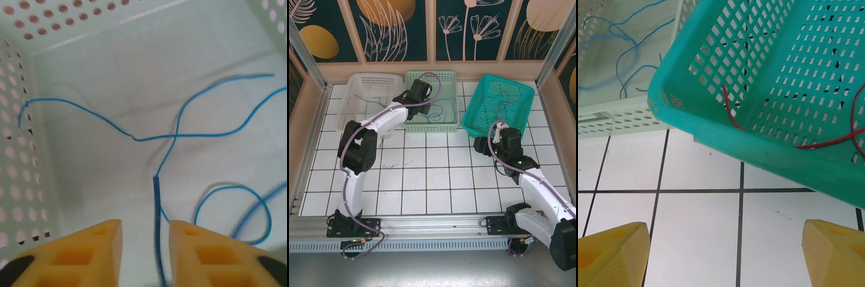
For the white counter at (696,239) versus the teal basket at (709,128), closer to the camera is the teal basket.
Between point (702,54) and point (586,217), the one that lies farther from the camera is point (586,217).
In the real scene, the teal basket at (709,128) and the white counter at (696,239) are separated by 13 cm, point to point.
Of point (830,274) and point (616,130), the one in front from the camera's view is point (830,274).
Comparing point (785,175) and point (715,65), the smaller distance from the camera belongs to point (785,175).
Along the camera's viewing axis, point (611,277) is 6 cm out.
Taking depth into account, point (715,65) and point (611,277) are 19 cm apart.
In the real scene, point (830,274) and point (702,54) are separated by 18 cm, point to point.
